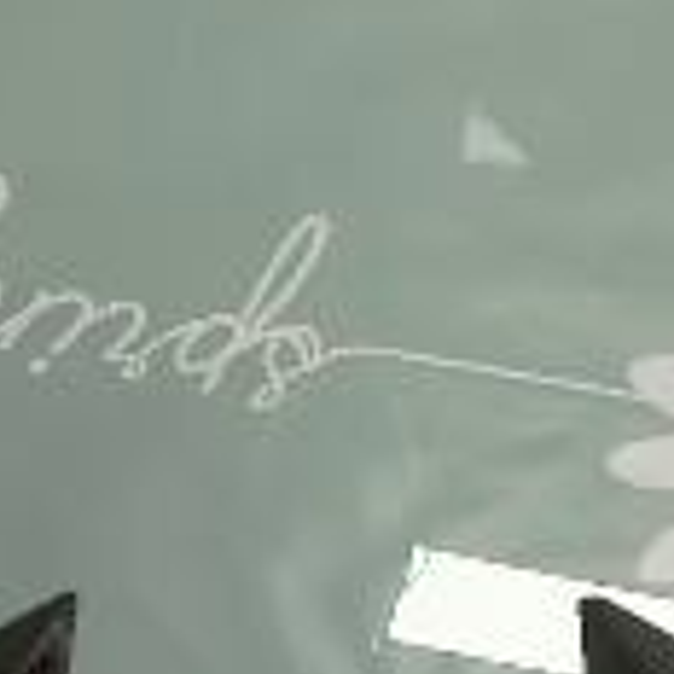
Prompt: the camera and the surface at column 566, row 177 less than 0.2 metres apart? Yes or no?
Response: No

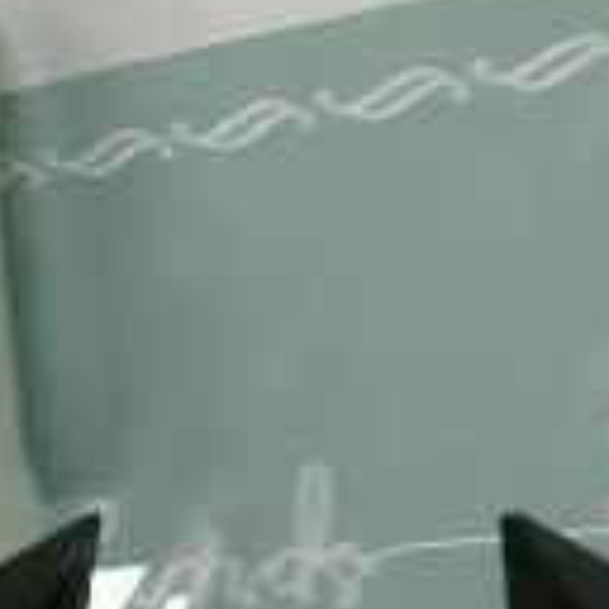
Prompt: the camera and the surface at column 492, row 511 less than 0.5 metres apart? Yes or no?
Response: Yes

